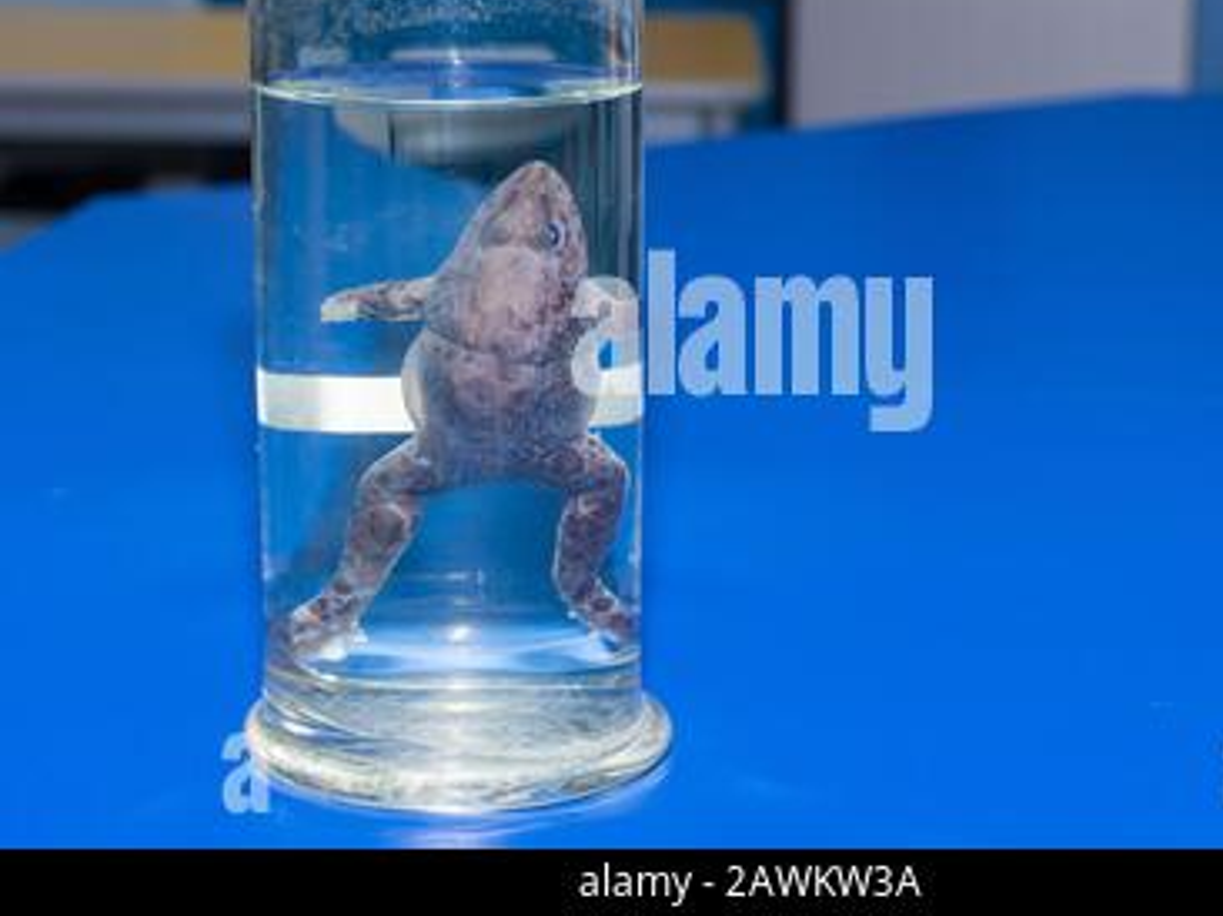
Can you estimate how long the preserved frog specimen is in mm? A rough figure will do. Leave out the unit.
100
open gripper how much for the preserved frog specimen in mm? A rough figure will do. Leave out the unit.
64
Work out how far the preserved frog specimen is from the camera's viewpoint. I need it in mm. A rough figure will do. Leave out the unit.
837
